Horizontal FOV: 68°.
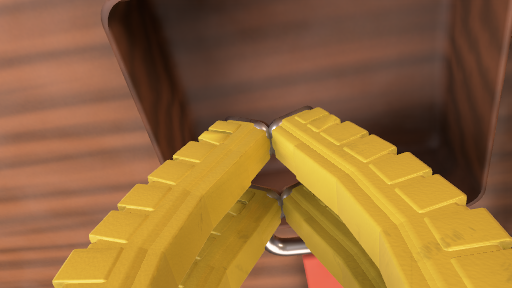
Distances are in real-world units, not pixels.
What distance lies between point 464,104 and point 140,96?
141mm

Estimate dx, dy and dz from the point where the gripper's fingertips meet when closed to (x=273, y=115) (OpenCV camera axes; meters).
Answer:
(0.002, -0.024, 0.060)

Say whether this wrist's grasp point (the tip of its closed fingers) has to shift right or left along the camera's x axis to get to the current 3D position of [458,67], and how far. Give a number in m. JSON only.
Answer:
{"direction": "right", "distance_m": 0.084}

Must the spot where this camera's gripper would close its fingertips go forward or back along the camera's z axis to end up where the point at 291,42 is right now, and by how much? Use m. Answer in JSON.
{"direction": "forward", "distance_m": 0.038}

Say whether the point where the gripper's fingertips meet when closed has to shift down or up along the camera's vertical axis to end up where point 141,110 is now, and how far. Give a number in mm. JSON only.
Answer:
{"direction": "up", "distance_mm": 22}

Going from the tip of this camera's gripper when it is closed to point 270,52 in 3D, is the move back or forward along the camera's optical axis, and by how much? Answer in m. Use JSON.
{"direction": "forward", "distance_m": 0.041}

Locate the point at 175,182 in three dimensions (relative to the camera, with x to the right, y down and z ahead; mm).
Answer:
(-23, 11, 107)

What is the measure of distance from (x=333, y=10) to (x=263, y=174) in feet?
0.320

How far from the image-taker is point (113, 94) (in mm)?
207

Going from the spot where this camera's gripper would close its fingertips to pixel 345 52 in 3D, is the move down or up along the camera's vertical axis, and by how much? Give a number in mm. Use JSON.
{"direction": "up", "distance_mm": 53}

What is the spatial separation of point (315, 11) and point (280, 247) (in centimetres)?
12.2

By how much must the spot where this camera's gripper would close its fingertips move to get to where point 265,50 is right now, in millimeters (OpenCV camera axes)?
(-3, -54, 40)

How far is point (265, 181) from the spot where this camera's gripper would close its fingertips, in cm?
7.2

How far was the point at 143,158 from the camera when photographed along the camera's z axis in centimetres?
23.0

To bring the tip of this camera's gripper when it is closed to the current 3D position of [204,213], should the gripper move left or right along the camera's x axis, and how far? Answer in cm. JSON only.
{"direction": "left", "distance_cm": 2.2}

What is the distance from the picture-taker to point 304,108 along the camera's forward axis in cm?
13.4

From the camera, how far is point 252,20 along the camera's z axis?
0.179 metres

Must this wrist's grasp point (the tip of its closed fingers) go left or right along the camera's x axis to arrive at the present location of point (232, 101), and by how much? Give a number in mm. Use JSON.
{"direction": "left", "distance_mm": 20}

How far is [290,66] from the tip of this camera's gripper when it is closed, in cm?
6.6

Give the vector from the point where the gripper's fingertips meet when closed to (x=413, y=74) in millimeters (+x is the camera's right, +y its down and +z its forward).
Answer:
(70, -43, 44)
